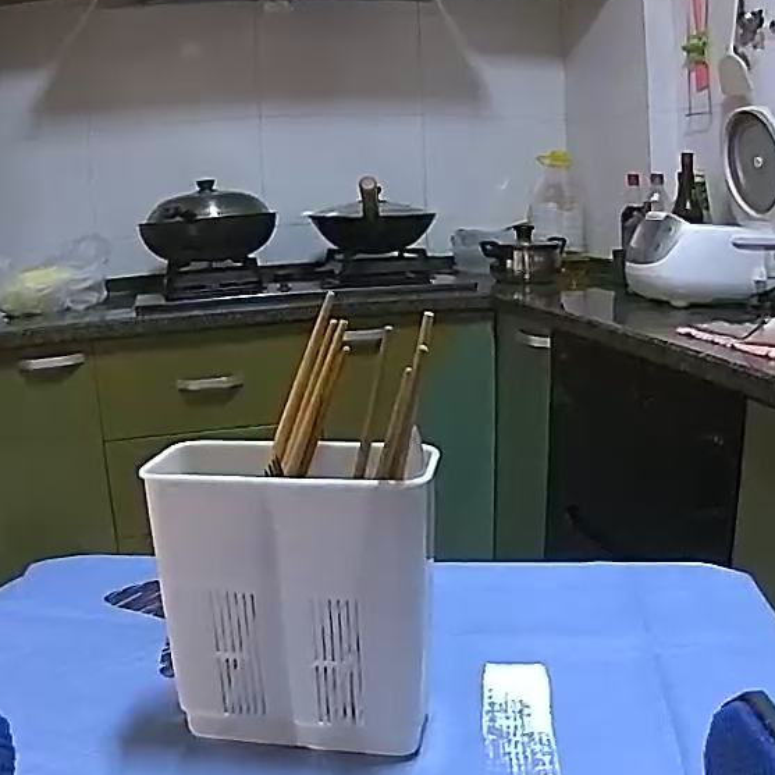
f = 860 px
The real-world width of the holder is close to 14 centimeters.
